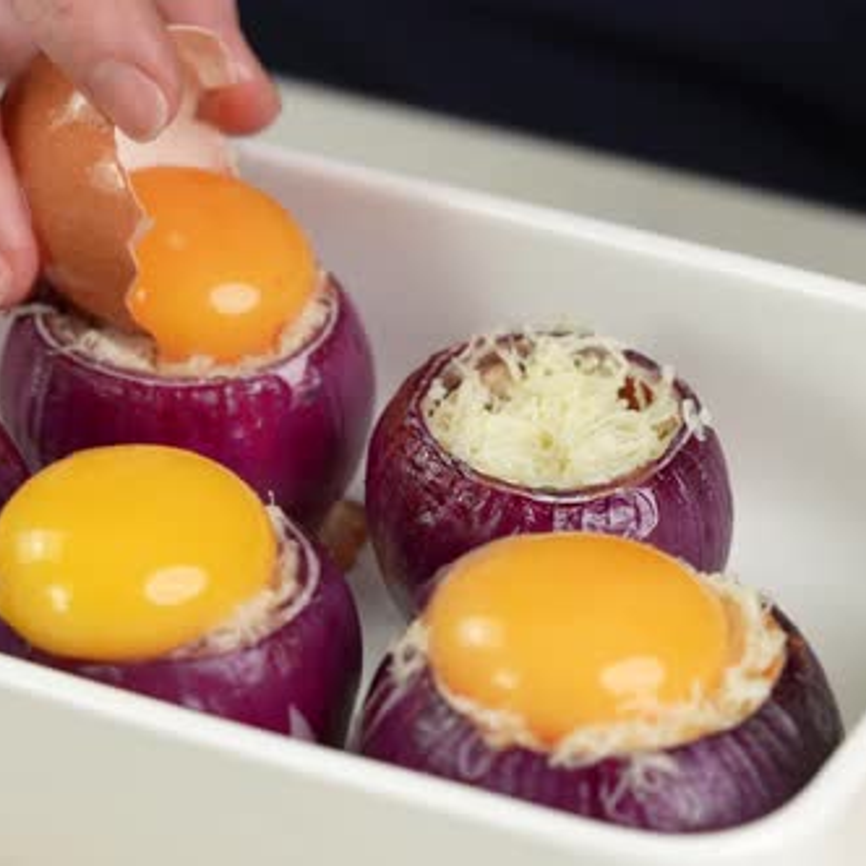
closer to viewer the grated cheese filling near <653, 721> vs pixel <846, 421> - The grated cheese filling near <653, 721>
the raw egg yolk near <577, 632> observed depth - 52.5 centimeters
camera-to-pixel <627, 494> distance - 58.5 centimeters
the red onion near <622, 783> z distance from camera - 51.8 centimeters
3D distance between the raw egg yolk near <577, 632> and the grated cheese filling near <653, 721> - 1.6 centimeters
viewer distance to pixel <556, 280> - 64.9 centimeters
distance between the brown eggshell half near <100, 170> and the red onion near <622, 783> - 14.6 centimeters
